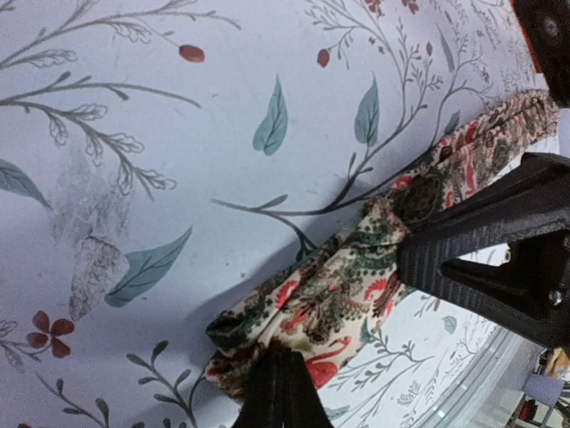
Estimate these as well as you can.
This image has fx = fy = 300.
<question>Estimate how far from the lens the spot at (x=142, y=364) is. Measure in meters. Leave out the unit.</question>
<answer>0.078</answer>
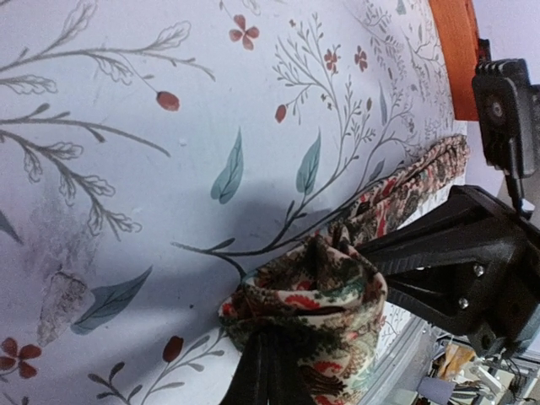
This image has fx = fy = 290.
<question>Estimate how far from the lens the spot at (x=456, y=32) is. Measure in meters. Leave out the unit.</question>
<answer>0.291</answer>
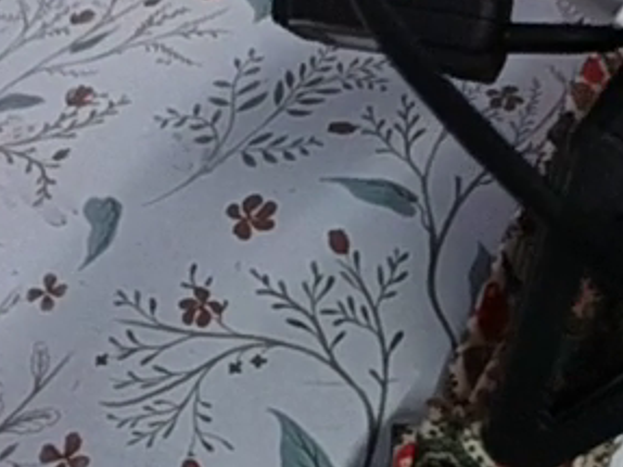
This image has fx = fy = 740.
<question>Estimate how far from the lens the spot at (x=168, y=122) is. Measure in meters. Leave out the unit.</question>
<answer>0.262</answer>
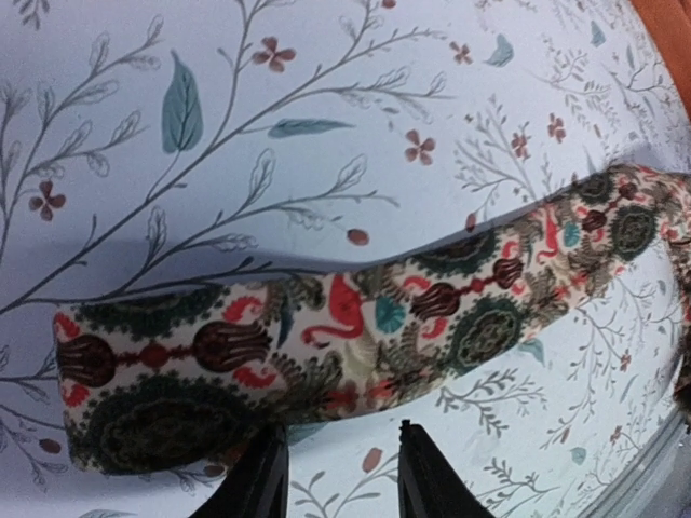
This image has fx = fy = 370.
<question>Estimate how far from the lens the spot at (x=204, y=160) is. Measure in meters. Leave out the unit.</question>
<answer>0.104</answer>
